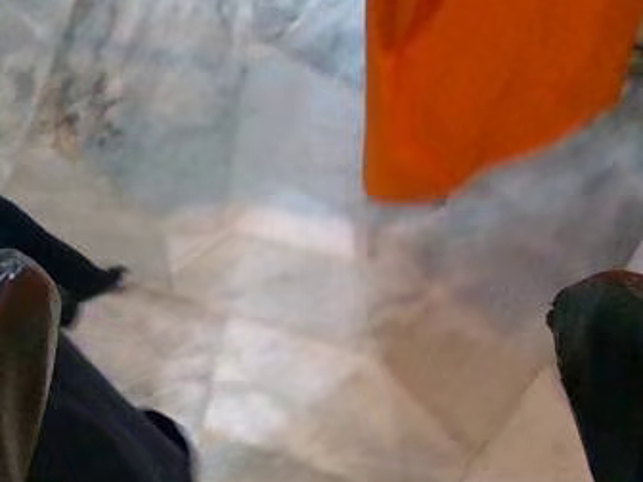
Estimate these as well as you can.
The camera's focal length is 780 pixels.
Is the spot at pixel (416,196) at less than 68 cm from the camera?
no

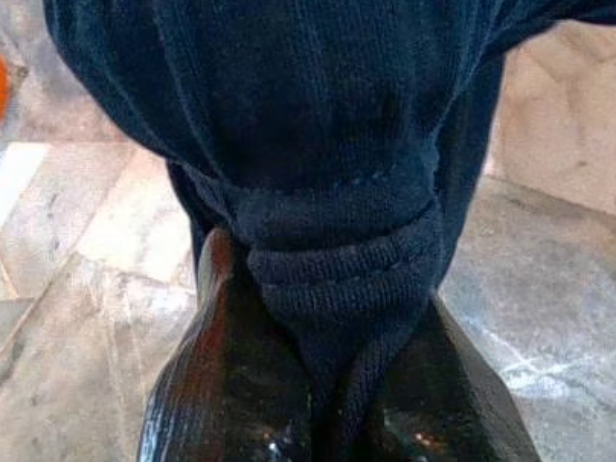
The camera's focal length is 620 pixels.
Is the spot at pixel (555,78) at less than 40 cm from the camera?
no

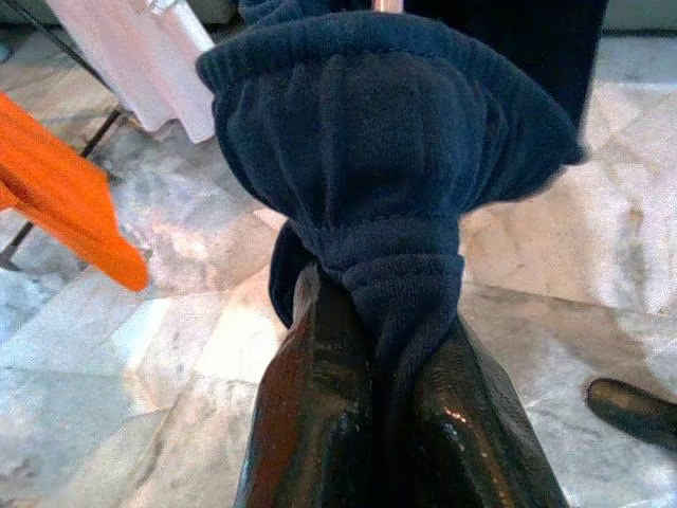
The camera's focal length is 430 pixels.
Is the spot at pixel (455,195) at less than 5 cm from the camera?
no

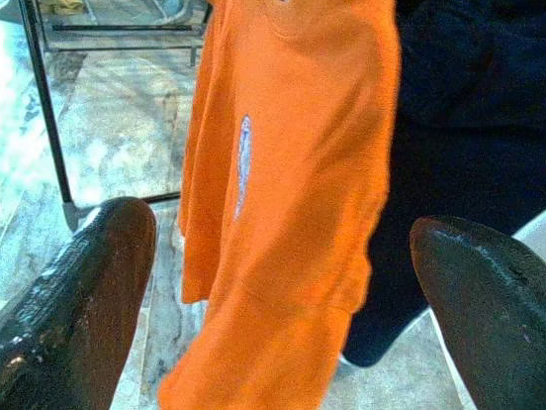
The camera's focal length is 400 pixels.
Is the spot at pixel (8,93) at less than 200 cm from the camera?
yes

